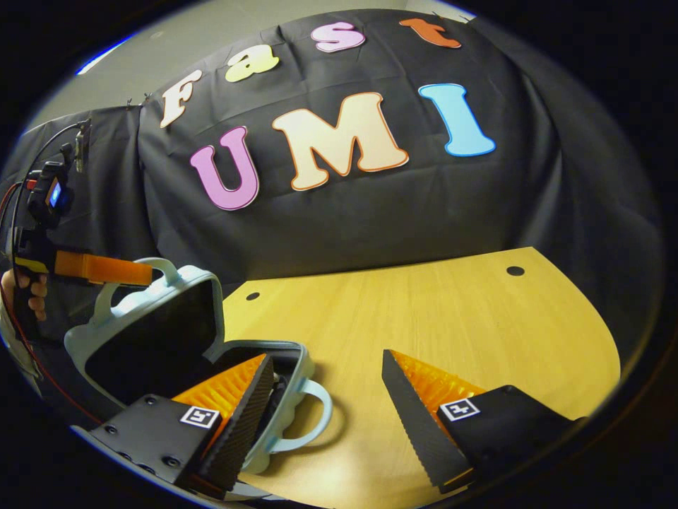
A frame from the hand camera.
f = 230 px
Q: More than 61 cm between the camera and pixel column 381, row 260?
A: yes
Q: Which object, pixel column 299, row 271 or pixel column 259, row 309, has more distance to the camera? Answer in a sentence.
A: It would be pixel column 299, row 271.
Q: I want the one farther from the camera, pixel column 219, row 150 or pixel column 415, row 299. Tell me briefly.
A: Farther: pixel column 219, row 150
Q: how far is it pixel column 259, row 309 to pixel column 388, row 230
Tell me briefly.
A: Roughly 51.4 cm in a straight line.
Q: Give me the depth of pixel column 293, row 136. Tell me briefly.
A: 63.9 cm.
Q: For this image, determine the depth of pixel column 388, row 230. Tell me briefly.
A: Maybe 73.1 cm.
